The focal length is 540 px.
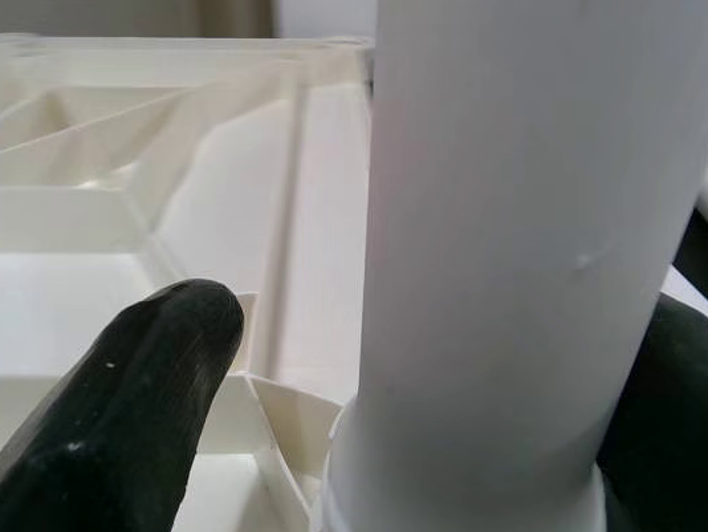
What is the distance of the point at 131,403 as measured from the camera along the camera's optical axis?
6.2 centimetres

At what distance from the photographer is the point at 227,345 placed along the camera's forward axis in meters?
0.088

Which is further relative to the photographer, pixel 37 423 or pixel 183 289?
pixel 183 289

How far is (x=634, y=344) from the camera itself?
64 mm

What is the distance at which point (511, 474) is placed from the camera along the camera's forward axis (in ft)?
0.205

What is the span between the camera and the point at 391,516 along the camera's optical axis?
0.069 m

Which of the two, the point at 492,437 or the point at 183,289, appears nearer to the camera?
the point at 492,437

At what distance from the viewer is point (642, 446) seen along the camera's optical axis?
0.223 ft

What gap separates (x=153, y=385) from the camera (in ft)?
0.215

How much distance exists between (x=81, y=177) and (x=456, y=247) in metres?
0.285

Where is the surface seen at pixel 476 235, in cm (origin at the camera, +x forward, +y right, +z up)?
(5.2, 1.2, 0.3)

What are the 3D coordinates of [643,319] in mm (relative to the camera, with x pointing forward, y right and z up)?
(62, 33, -6)

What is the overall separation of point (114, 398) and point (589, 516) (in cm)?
6.3

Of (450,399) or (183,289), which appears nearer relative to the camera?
(450,399)

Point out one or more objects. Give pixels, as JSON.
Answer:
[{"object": "leg", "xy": [515, 195]}]

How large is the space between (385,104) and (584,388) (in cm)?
3.8

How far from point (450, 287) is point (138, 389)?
39 millimetres

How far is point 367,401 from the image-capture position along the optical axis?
68 millimetres
